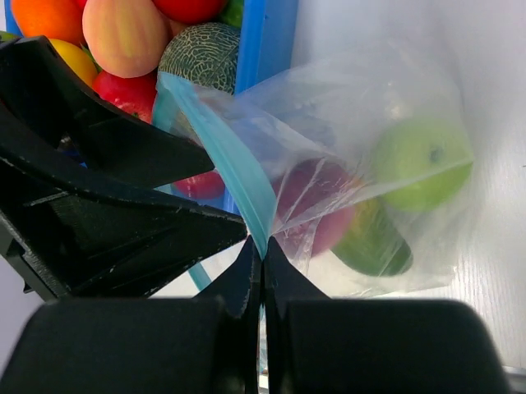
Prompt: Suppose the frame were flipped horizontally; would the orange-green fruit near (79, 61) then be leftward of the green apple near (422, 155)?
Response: No.

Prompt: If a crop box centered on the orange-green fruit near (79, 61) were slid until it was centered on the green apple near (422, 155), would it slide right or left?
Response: Right.

